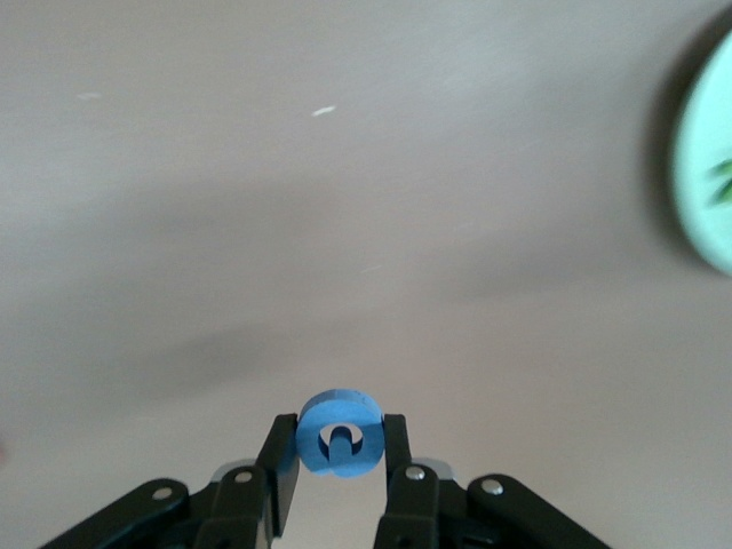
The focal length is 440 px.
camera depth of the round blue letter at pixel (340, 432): 15 cm
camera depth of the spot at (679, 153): 28 cm
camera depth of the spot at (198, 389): 31 cm
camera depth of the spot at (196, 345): 30 cm
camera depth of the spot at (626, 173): 30 cm
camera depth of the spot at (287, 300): 30 cm
